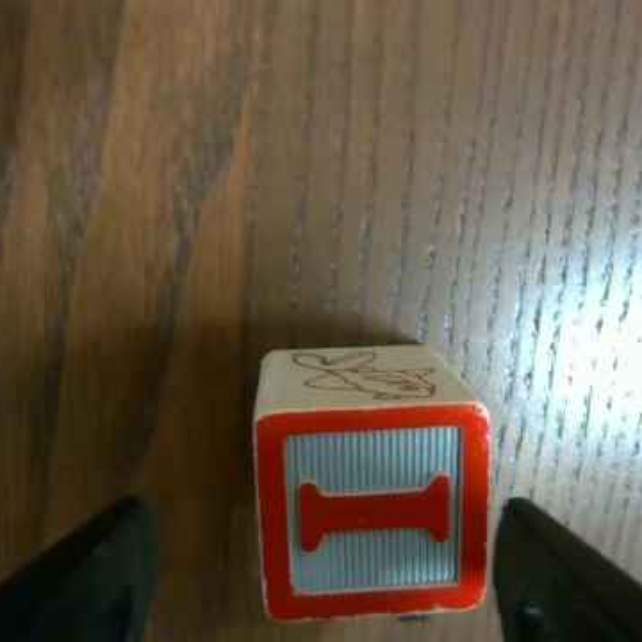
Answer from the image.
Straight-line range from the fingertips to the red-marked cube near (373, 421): 3 centimetres.
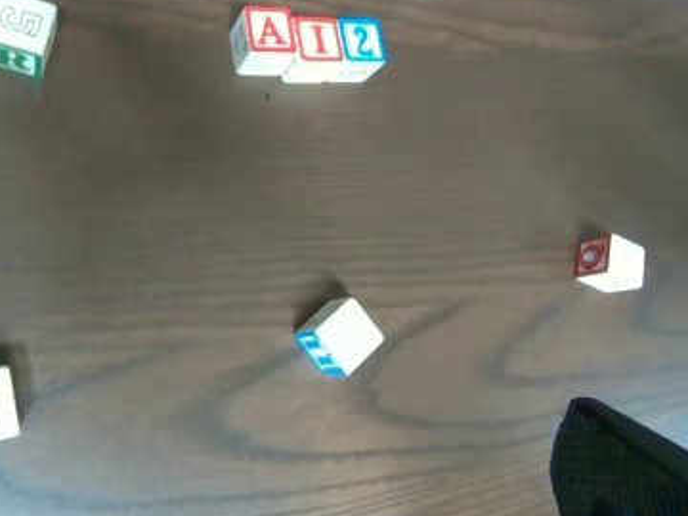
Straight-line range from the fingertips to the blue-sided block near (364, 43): 32 centimetres.
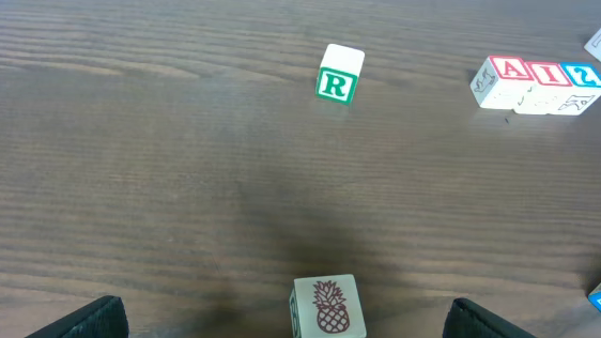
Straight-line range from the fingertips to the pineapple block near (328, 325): 7 centimetres.
